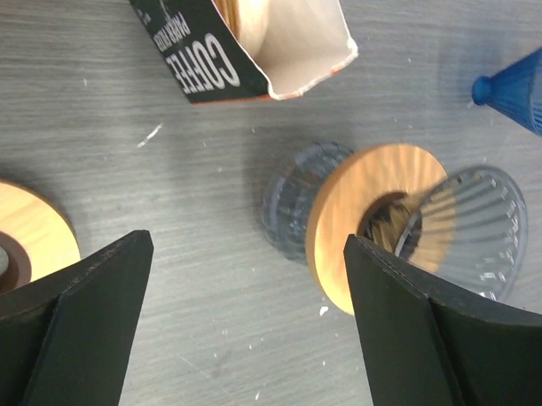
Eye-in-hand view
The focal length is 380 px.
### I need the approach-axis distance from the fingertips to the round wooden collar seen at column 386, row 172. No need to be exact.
0.09 meters.

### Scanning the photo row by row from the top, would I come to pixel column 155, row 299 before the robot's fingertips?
No.

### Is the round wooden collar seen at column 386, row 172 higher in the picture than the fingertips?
Yes.

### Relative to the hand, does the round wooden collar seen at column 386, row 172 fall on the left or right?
My answer: right.

